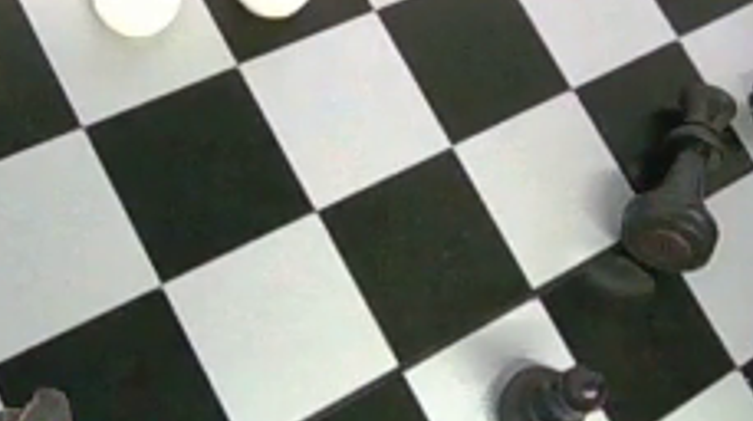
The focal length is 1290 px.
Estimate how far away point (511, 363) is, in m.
0.238
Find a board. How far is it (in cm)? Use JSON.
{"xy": [277, 245], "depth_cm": 23.2}
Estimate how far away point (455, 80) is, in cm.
25.9
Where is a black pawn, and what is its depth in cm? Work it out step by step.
Pixel: (540, 409)
Edges: (498, 409), (600, 409)
Apparent size = 600 − 498 = 102 px
True size ≈ 1.8 cm
Depth = focal length × true size ÷ apparent size = 1290 × 1.8 ÷ 102 = 22.8 cm
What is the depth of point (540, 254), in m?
0.249
